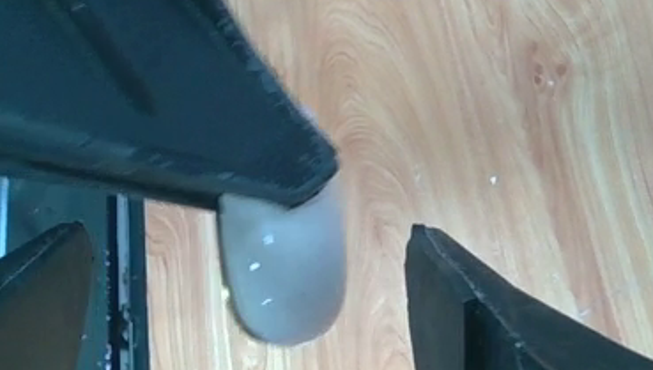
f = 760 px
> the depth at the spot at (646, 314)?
Seen from the camera, the spot at (646, 314) lies at a depth of 31.1 cm.
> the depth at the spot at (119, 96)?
Seen from the camera, the spot at (119, 96) lies at a depth of 13.4 cm.
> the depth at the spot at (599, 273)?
Seen from the camera, the spot at (599, 273) lies at a depth of 32.5 cm.
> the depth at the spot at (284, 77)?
Seen from the camera, the spot at (284, 77) lies at a depth of 45.7 cm.
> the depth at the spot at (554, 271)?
Seen from the camera, the spot at (554, 271) lies at a depth of 33.5 cm.
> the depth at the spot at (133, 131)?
Seen from the camera, the spot at (133, 131) lies at a depth of 13.2 cm.
